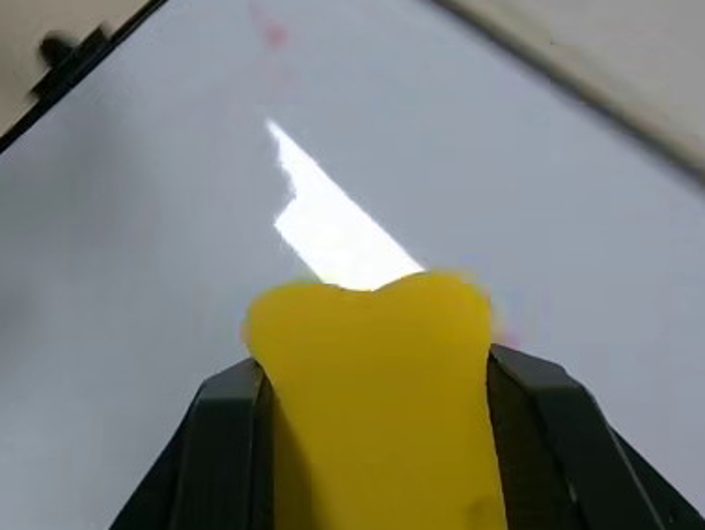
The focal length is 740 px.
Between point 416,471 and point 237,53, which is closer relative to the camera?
point 416,471

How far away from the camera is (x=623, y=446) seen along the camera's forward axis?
0.243 feet

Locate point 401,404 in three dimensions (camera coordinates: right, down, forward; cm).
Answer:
(0.6, 1.7, 9.1)

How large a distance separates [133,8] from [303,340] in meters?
0.179

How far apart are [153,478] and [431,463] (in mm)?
34

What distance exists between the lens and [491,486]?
0.088 m

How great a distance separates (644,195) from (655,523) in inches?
5.29

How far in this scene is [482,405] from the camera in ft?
0.302

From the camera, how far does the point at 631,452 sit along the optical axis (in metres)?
0.073

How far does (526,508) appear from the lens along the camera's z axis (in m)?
0.079

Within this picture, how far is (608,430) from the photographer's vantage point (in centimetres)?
7.6

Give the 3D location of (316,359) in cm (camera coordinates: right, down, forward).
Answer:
(-0.5, 1.2, 9.3)

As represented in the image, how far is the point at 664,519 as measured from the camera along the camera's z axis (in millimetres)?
66

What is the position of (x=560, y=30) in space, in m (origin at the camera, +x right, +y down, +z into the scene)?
(0.057, -0.064, 0.212)

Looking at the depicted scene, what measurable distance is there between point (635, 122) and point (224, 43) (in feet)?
0.383

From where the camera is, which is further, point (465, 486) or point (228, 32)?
point (228, 32)

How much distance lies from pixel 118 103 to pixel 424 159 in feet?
0.305

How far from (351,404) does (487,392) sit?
0.017 metres

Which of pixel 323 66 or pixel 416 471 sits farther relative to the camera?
pixel 323 66

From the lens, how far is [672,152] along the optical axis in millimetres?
191

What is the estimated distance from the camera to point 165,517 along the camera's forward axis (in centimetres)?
6.6
